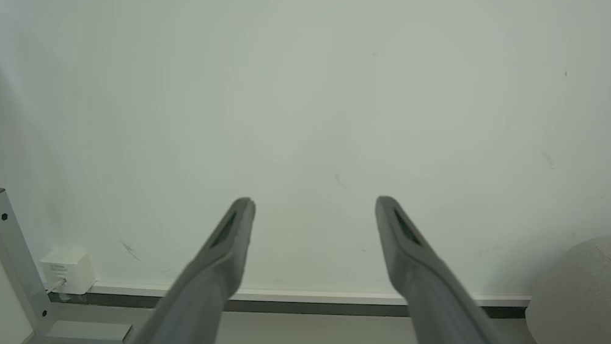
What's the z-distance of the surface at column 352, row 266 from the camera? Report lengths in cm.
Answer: Roughly 70.0cm.
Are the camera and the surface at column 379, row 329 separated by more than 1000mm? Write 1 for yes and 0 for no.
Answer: 0
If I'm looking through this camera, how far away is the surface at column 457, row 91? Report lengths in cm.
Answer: Roughly 55.5cm.
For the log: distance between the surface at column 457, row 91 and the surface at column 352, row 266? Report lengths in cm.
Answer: Roughly 43.6cm.
